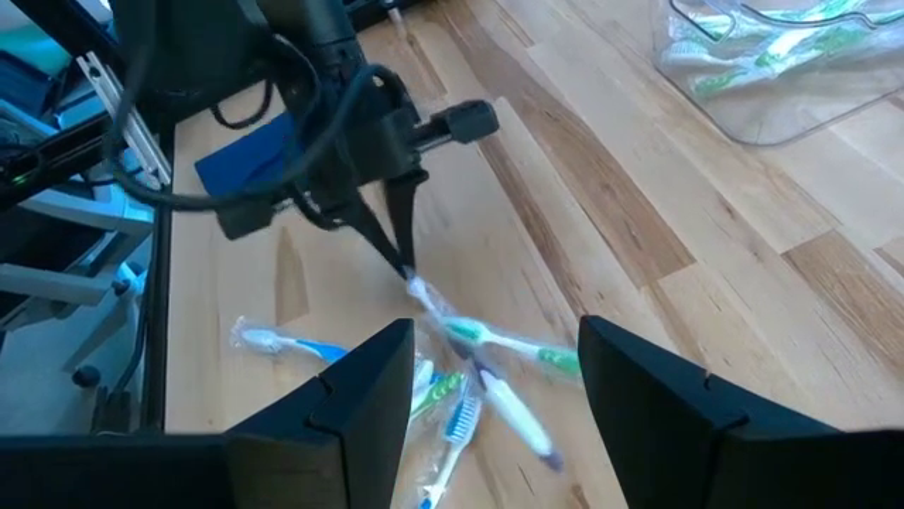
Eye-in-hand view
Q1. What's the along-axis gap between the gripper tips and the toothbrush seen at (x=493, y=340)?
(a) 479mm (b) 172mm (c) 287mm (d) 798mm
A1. (b)

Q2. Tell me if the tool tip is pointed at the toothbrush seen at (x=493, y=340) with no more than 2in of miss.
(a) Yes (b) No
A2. (b)

